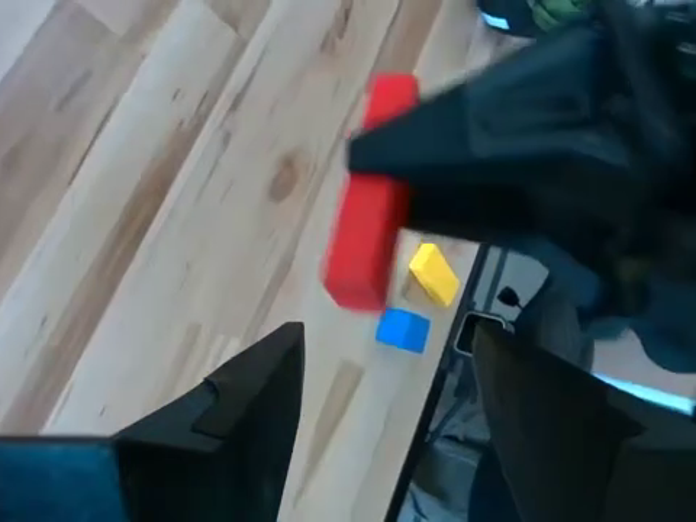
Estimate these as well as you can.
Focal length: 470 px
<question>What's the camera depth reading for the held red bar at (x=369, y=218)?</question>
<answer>Around 14.1cm.</answer>
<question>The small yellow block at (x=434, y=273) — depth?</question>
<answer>Around 43.1cm.</answer>
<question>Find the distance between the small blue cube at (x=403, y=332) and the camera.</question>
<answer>Around 38.7cm.</answer>
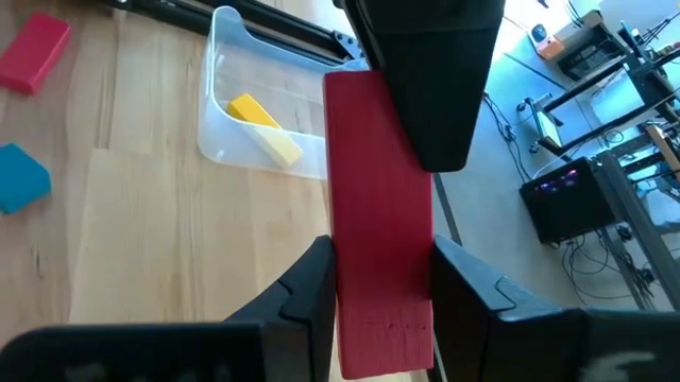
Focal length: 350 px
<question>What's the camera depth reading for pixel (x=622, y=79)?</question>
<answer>Around 358.7cm.</answer>
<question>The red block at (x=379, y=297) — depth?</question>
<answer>Around 9.6cm.</answer>
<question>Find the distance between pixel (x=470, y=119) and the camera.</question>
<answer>Around 8.9cm.</answer>
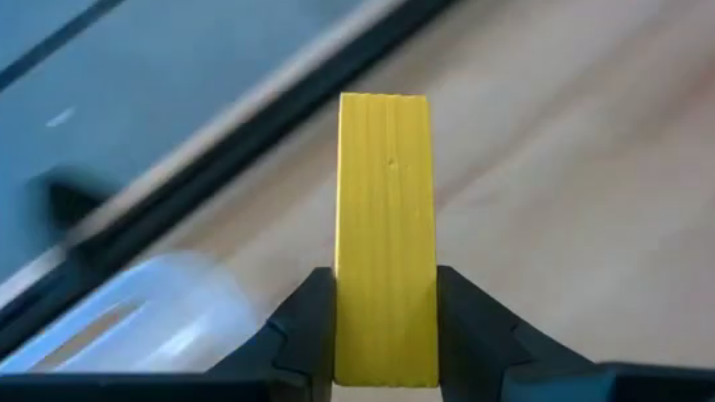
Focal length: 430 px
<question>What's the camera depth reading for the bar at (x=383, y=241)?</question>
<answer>Around 9.8cm.</answer>
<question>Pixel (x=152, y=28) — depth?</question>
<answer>Around 150.9cm.</answer>
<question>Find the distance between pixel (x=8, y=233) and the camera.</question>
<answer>Around 132.1cm.</answer>
